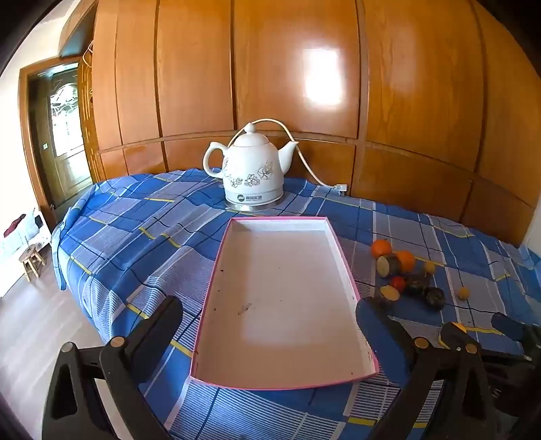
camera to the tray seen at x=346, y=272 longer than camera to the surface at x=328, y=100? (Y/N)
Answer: N.
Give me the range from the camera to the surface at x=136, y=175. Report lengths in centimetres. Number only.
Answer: 78.8
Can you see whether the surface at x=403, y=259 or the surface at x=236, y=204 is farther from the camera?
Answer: surface at x=236, y=204
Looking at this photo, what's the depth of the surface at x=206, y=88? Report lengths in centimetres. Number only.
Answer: 55.6
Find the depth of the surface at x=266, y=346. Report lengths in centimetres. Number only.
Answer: 21.7
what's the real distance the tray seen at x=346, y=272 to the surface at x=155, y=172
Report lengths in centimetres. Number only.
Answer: 95.6
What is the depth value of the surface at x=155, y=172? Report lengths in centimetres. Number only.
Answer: 86.9
